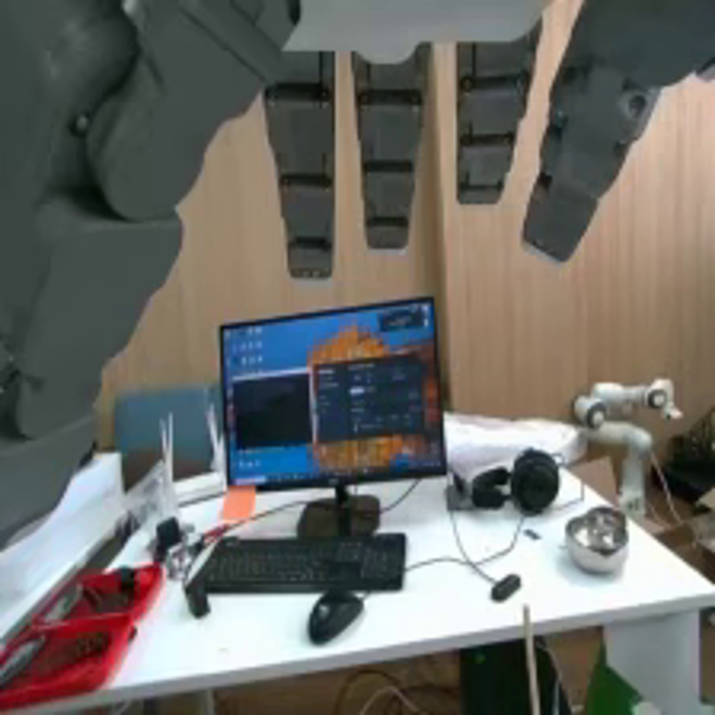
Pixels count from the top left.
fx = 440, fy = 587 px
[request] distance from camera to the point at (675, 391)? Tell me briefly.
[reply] Somewhere near 2.85 m.
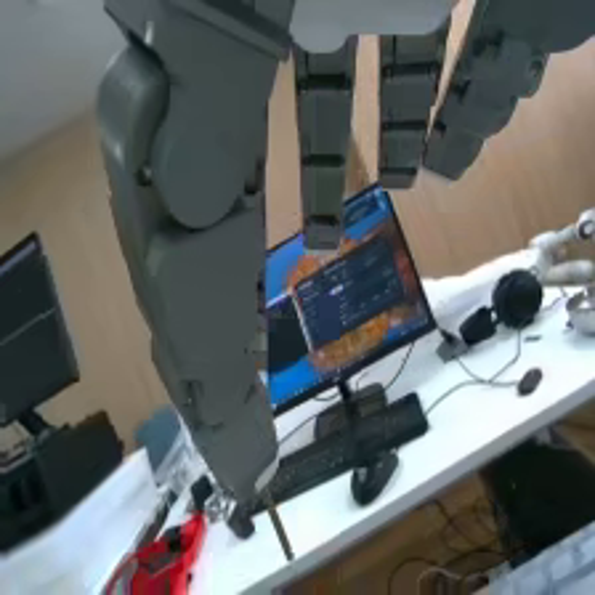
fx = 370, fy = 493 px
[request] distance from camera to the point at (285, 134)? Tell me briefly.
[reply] Somewhere near 2.68 m.
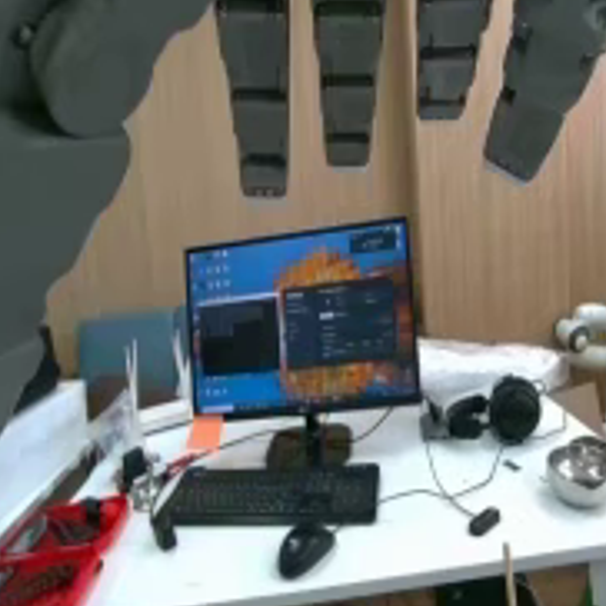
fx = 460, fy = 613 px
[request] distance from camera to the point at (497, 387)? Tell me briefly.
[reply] Somewhere near 1.04 m.
